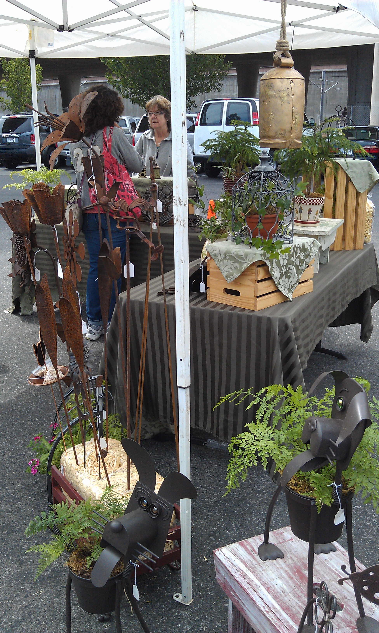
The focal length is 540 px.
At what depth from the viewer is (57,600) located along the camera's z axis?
169 cm

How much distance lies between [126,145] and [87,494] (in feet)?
6.83

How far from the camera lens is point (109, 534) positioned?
1187mm

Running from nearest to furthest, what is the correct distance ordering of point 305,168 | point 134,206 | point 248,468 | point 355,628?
point 355,628 → point 134,206 → point 248,468 → point 305,168

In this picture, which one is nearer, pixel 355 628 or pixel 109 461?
pixel 355 628

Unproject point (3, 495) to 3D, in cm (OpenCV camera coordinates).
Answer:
(-75, 72, 220)

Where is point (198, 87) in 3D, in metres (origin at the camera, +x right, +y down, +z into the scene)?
(0.29, -7.49, 17.80)

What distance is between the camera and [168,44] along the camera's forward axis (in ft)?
17.1

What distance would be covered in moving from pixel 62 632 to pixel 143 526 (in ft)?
2.01

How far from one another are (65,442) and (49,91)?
1260 inches

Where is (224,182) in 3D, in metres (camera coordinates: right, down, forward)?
(0.17, -0.64, 2.58)

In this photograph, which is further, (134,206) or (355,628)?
(134,206)

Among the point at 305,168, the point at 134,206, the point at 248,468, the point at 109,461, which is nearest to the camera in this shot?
the point at 134,206

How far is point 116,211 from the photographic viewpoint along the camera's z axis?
59.9 inches

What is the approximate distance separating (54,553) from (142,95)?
17826 millimetres

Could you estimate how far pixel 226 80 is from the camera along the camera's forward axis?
28234mm

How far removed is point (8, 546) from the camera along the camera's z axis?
75.2 inches

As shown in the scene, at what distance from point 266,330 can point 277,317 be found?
0.21 feet

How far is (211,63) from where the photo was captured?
56.9 feet

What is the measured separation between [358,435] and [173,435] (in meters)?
1.64

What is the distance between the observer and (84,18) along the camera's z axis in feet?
14.0

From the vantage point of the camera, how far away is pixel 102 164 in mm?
1461

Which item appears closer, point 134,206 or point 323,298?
point 134,206
